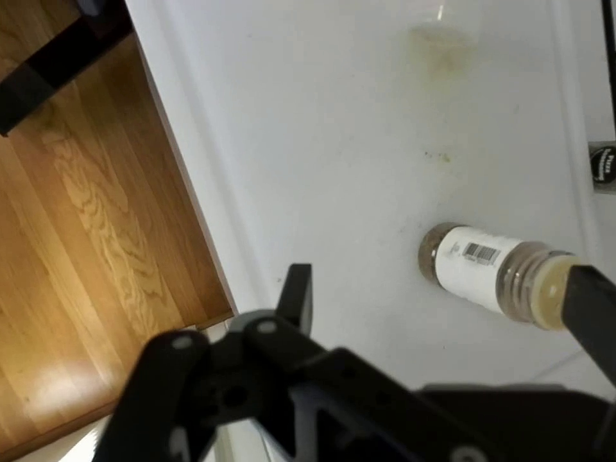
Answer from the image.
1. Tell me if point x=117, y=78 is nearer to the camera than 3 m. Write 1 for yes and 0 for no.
1
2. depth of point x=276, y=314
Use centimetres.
That's 12.6 cm.
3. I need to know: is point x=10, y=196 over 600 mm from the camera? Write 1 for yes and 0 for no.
1
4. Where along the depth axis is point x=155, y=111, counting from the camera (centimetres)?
The camera is 117.7 cm from point x=155, y=111.
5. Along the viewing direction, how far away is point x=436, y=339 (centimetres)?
That's 33.1 cm.
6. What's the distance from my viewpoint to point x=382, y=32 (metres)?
It's about 0.286 m away.
